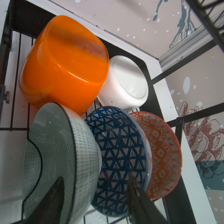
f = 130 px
1. Is pixel column 215, row 96 located more distant from the camera compared to the orange bowl at column 66, row 64?
yes
2. Pixel column 193, row 40 is how far from the camera? Give it in cm.
54.1 centimetres
3. At what distance from the camera does pixel column 42, row 62 appear? Give it in cm.
11.5 centimetres
4. Under 70 centimetres from the camera, pixel column 199, row 79?
yes
5. Can you tell how far pixel column 86, row 204 is from the camera? Give it in cm.
8.7 centimetres
6. Tell me which of pixel column 69, row 67 and pixel column 108, row 16 is more distant from the lens.
pixel column 108, row 16
